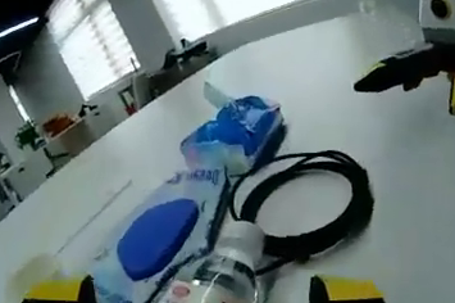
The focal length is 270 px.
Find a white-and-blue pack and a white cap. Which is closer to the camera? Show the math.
White-and-blue pack: at (169, 231), depth ≈ 27.4 cm
White cap: at (241, 238), depth ≈ 18.4 cm
Comparison: 18.4 < 27.4
Closer to the camera: white cap
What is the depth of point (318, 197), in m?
0.243
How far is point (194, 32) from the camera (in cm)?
267.8
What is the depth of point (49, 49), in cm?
417.1
